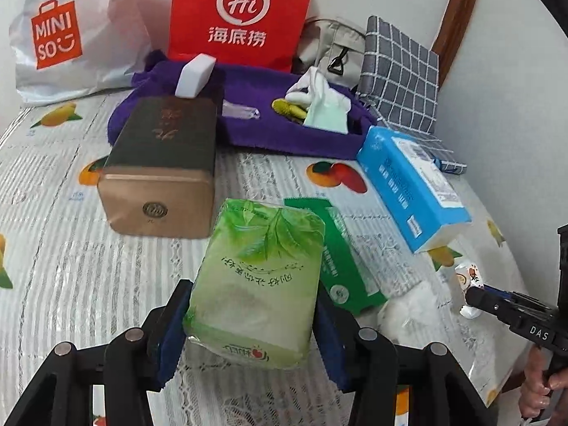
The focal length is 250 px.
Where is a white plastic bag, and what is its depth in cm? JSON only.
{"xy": [79, 38], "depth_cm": 21.1}
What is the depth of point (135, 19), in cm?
26.4
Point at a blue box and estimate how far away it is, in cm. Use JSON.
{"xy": [429, 212], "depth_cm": 20.8}
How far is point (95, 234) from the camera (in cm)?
17.9
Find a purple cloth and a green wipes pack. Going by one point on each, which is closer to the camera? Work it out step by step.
Purple cloth: pixel (248, 86), depth ≈ 38.9 cm
Green wipes pack: pixel (253, 298), depth ≈ 9.9 cm
Compare the depths: 9.9 < 38.9
Closer to the camera: green wipes pack
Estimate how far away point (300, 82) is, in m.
0.337
